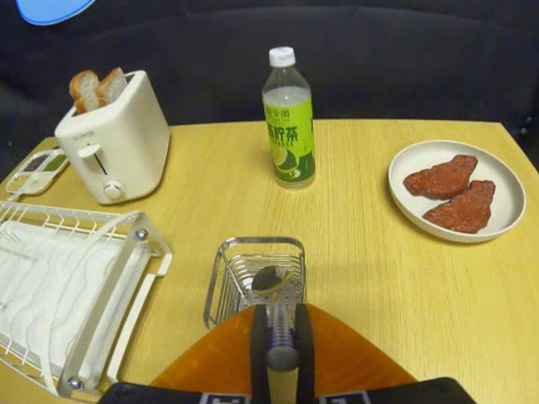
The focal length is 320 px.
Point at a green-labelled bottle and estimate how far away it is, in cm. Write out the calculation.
Location: (290, 126)
Endpoints: (264, 116), (312, 114)
Apparent span = √((312 − 264)² + (116 − 114)²) = 48 px
Physical span ≈ 5.7 cm
Depth = focal length × physical span / apparent span = 320 × 5.7 / 48 = 38.0 cm
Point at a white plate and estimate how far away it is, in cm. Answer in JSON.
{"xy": [504, 183], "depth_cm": 38.3}
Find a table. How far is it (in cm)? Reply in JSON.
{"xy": [512, 307], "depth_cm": 25.4}
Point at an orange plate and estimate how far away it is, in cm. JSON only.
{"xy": [357, 368], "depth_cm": 8.4}
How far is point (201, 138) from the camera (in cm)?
58.1
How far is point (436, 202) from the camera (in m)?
0.391
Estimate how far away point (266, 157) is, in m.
0.519
